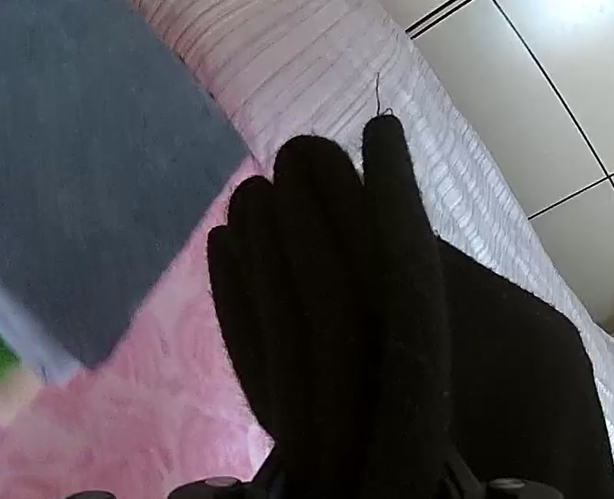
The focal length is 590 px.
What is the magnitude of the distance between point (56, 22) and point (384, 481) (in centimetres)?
39.7

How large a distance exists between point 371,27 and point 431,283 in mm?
955

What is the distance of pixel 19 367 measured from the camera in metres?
0.367

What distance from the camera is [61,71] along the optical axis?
36.8 cm

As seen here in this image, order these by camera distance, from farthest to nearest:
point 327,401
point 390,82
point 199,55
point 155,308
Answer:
point 390,82 > point 199,55 > point 155,308 > point 327,401

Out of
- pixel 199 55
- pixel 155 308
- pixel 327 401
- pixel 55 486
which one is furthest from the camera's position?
pixel 199 55

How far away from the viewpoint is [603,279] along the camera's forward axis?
8.000 ft

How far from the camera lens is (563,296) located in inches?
51.85

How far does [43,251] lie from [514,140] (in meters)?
2.155

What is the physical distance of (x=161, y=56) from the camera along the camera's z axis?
0.452m

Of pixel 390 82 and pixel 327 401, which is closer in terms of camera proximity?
pixel 327 401

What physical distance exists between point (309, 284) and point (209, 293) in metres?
0.537

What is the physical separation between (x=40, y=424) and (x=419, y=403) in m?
0.406

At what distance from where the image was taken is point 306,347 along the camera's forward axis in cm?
12.2

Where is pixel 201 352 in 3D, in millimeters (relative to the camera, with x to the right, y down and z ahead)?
(-109, 104, 600)

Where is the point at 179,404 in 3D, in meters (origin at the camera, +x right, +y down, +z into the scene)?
(-0.124, 0.145, 0.546)

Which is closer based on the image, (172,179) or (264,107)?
(172,179)

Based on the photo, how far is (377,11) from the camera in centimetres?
111.5

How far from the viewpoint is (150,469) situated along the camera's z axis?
48.3cm

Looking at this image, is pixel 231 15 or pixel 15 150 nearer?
pixel 15 150

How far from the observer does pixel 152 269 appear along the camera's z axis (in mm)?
377

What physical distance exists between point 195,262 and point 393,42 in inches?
24.16

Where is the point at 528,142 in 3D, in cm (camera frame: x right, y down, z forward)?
(85.6, -43.6, 219.7)
